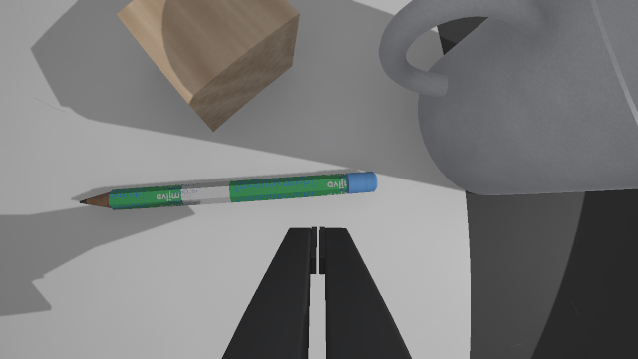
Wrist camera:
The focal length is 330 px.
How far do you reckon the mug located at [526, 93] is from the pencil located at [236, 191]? Somewhere around 0.114 m.
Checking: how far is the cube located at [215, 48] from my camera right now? I'd estimate 0.099 m.
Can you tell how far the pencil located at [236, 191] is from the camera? I'd say 0.136 m.
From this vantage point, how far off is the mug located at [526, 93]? The depth is 0.082 m.
